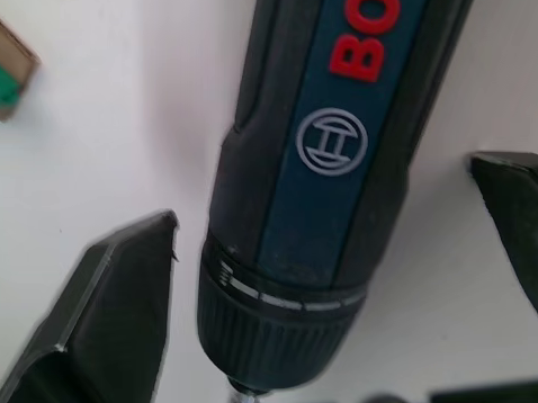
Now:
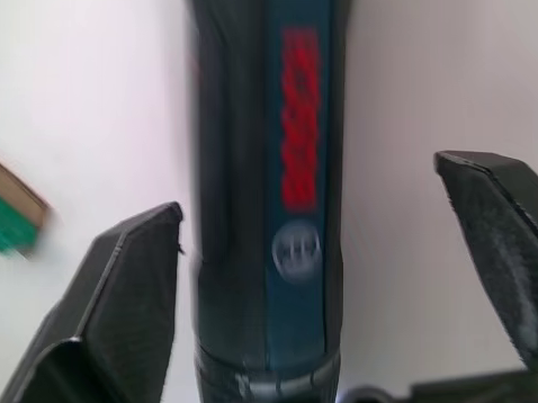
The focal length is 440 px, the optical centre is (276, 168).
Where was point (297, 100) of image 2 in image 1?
moved
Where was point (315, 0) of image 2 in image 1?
out of view
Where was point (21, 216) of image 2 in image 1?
[2, 68]
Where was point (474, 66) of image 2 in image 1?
out of view
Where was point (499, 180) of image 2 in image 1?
on the gripper
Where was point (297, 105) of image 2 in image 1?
moved
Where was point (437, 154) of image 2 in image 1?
moved
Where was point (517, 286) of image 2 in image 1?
on the gripper
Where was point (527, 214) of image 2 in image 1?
on the gripper
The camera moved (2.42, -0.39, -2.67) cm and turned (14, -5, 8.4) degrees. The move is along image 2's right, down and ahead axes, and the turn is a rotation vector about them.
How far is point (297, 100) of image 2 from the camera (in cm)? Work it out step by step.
Match in image 1: it moved, so can't triangulate
Estimated depth ≈ 8.6 cm
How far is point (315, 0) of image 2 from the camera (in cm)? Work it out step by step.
Match in image 1: out of view, so can't triangulate
Estimated depth ≈ 8.2 cm
